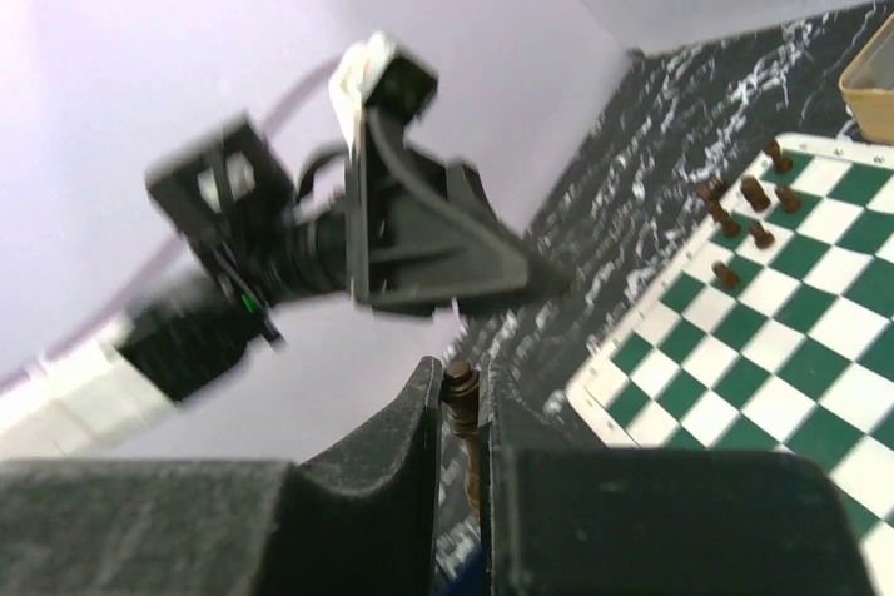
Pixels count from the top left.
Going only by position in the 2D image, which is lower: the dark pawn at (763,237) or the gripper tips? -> The gripper tips are lower in the 2D image.
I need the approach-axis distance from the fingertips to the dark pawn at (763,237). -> About 257mm, forward only.
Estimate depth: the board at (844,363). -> It's roughly 371mm from the lens.
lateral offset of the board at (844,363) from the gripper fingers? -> For the board at (844,363): 252mm to the right.
